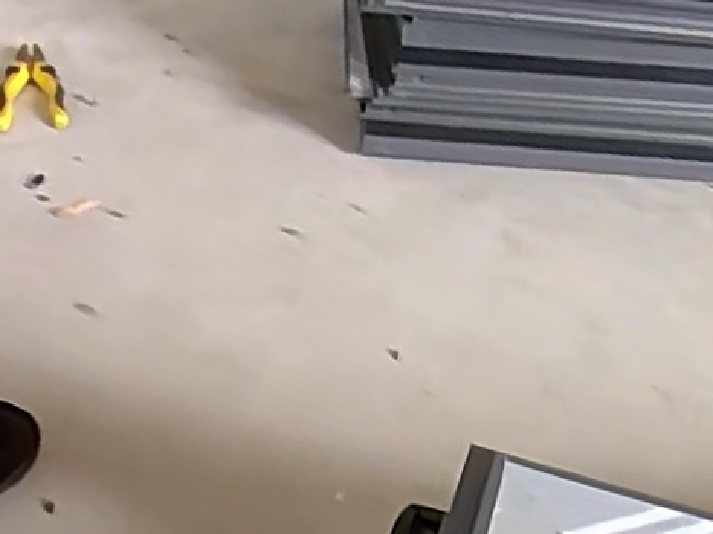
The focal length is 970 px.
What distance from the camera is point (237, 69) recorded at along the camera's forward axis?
1.149 metres

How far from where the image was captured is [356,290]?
824 millimetres

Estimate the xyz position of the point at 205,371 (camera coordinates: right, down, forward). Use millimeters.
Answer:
(-111, 77, 720)

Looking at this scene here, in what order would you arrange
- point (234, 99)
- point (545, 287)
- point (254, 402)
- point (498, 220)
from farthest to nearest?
point (234, 99) → point (498, 220) → point (545, 287) → point (254, 402)

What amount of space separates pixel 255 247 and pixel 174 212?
0.090m

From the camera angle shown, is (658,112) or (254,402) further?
(658,112)

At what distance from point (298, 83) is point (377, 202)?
26.3cm

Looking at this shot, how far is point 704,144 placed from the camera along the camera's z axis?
38.01 inches

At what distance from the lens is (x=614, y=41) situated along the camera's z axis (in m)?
0.910

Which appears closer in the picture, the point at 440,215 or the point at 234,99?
the point at 440,215

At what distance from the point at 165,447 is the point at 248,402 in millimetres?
77

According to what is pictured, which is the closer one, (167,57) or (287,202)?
(287,202)

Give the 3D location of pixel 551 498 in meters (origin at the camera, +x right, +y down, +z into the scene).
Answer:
(0.061, 0.073, 0.307)

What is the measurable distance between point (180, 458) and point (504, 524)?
378 millimetres

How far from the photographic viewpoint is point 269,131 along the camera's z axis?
102.9 cm

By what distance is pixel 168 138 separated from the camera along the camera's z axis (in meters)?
0.997

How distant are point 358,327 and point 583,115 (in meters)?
0.336

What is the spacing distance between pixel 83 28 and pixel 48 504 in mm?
782

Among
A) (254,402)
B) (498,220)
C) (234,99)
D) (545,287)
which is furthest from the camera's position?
(234,99)

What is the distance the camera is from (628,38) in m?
0.909

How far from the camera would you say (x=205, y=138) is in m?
1.005

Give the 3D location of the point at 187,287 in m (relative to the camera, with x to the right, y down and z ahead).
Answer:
(-0.139, 0.017, 0.800)

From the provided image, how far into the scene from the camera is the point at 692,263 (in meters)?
0.874
